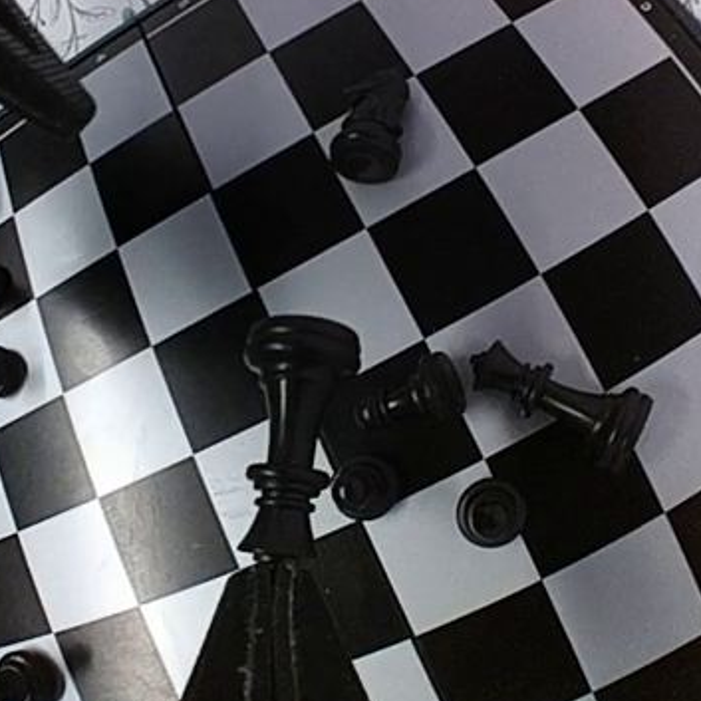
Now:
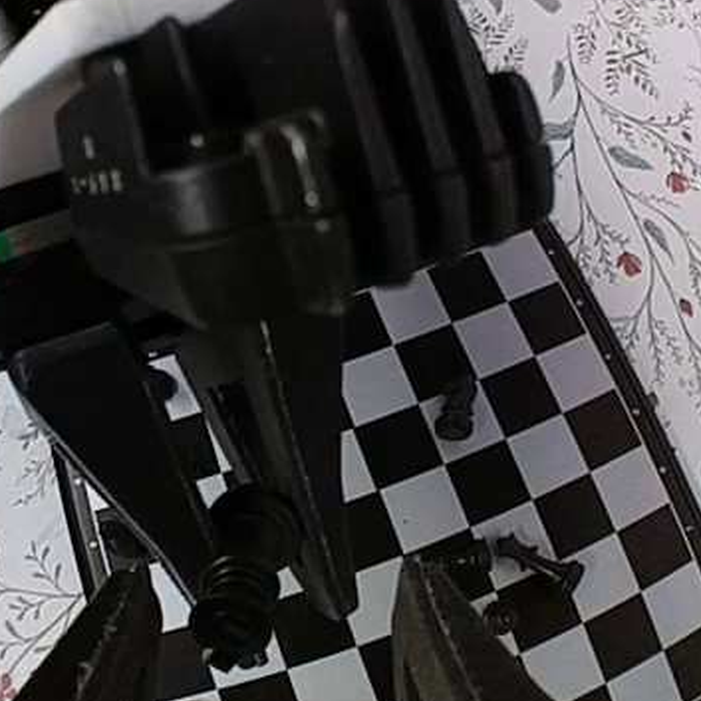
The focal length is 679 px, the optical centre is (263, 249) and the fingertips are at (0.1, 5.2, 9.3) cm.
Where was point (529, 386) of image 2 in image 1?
[508, 72]
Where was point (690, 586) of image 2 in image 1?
out of view
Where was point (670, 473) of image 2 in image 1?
out of view
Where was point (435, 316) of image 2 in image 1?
out of view
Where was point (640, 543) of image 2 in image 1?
out of view
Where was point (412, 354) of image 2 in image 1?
[297, 58]
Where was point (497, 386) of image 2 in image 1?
[449, 80]
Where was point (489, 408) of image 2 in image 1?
[440, 119]
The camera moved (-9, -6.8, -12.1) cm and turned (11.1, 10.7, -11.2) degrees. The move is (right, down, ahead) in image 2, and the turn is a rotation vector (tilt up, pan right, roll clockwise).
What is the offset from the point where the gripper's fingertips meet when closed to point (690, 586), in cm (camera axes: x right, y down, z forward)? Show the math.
Same point in image 1: out of view, so can't triangulate
Depth by eye: about 24.3 cm
Right of the camera: about 19.7 cm
Down from the camera: about 15.6 cm
From the fingertips = (right, down, depth) - fingertips = (19.7, 15.6, 24.3) - (0.1, 5.2, 9.3) = (19.6, 10.4, 15.0) cm
Would the fingertips close on that exact spot? no
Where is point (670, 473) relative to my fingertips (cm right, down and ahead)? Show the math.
Same point in image 1: out of view, so can't triangulate
Depth by eye: about 27.1 cm
Right of the camera: about 19.4 cm
Down from the camera: about 10.7 cm
From the fingertips = (right, down, depth) - fingertips = (19.4, 10.7, 27.1) - (0.1, 5.2, 9.3) = (19.3, 5.5, 17.8) cm
Would the fingertips close on that exact spot? no
